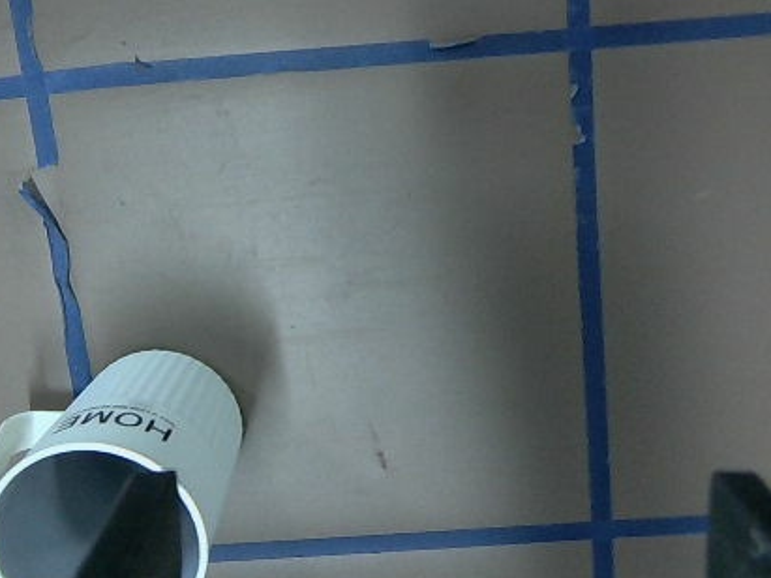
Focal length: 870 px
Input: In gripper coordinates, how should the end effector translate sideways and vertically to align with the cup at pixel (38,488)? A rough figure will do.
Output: left: 0.15 metres; down: 0.09 metres
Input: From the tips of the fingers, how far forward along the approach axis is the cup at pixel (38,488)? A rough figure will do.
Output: 0.18 metres
